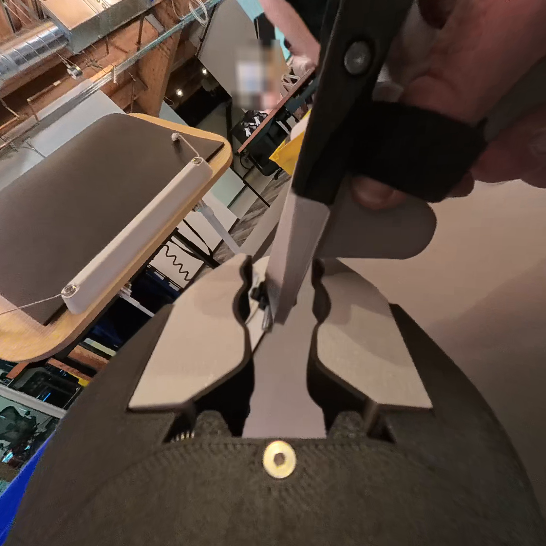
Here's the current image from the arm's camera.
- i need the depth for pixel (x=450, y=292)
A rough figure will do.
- Pixel (x=450, y=292) sits about 17 cm away.
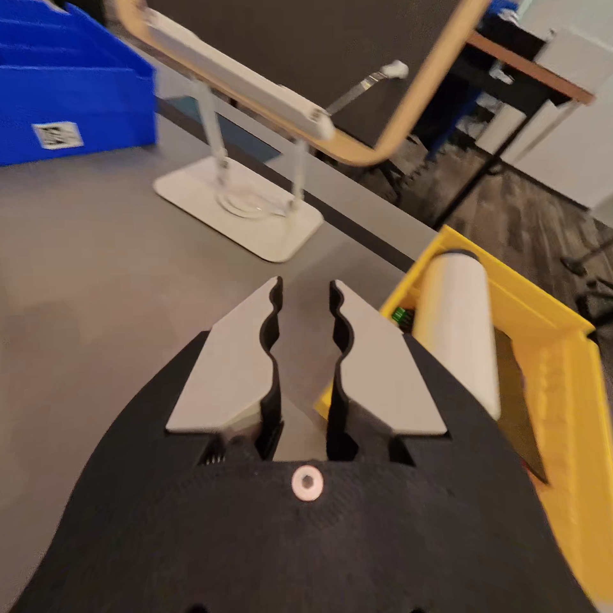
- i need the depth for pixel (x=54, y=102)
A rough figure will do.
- Pixel (x=54, y=102) sits about 31 cm away.
